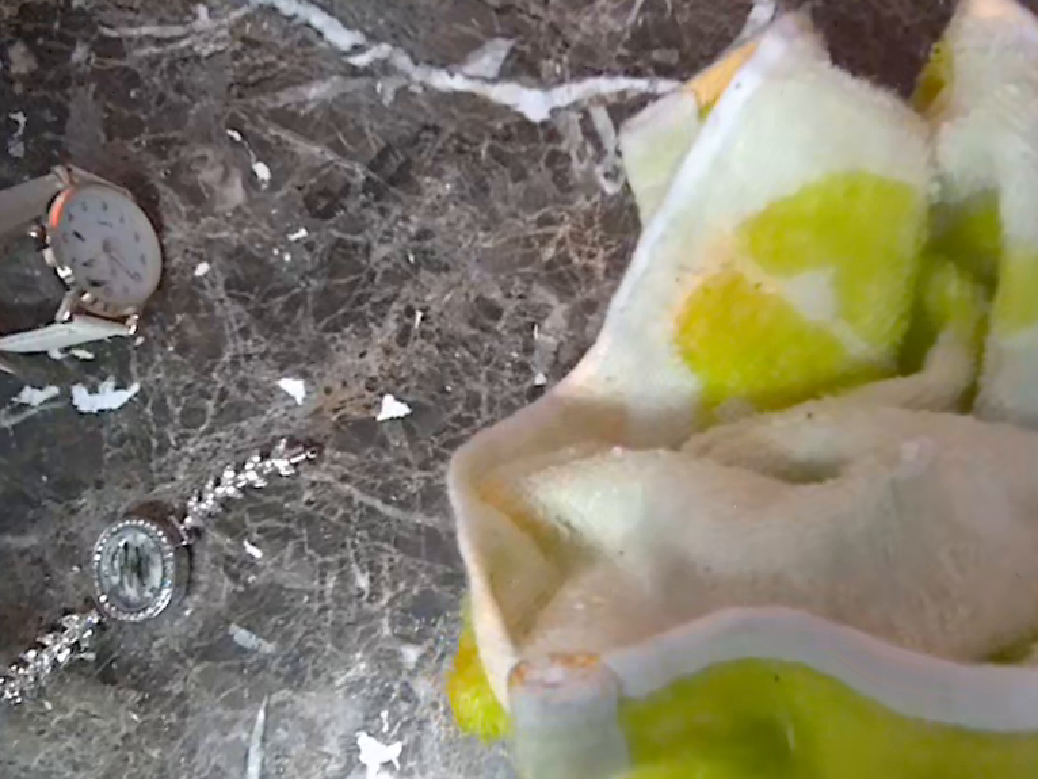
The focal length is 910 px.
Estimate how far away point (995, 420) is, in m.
0.147
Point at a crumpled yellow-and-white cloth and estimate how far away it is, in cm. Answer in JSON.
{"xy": [900, 527], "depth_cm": 12.9}
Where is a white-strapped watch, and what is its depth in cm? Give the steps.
Location: (107, 249)
Endpoints: (0, 190), (67, 356)
Apparent size = √((67 - 0)² + (356 - 190)²) = 179 px
Actual size ≈ 4.7 cm
Depth = focal length · actual size / apparent size = 910 · 4.7 / 179 = 23.9 cm
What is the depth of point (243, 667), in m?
0.232
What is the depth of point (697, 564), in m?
0.135
